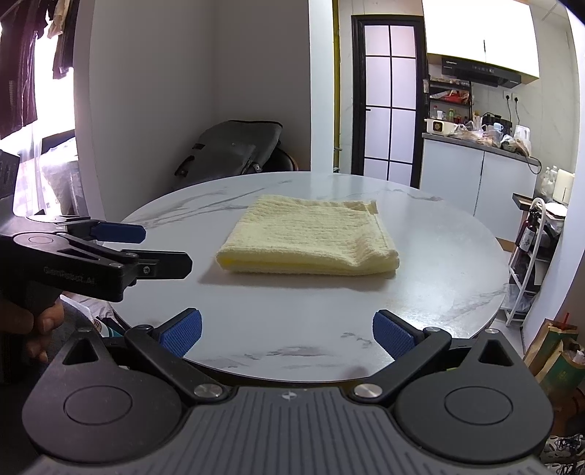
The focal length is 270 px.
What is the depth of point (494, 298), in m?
0.19
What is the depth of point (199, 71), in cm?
94.4
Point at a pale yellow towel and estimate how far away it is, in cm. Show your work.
Location: (283, 235)
Endpoints: (231, 232), (391, 238)
Span in pixels = sqrt((391 - 231)^2 + (238 - 232)^2) = 160 px
Actual span ≈ 16.3 cm
Depth = focal length * actual span / span in pixels = 270 * 16.3 / 160 = 27.5 cm
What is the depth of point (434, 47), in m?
1.44
